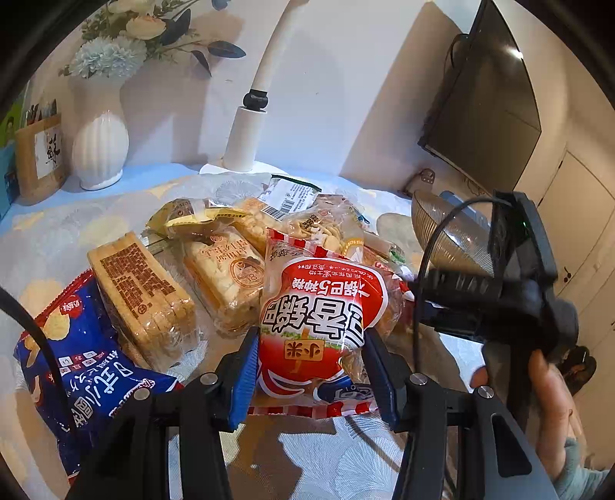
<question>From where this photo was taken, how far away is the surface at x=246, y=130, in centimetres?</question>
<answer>29.0 cm</answer>
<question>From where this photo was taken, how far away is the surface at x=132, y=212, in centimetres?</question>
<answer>19.4 cm</answer>
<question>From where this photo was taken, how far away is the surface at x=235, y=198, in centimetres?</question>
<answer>26.0 cm</answer>
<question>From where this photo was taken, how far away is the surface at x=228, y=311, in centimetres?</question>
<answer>14.0 cm</answer>
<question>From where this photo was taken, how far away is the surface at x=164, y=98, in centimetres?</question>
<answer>24.1 cm</answer>
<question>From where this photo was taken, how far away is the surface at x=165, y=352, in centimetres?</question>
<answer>10.1 cm</answer>
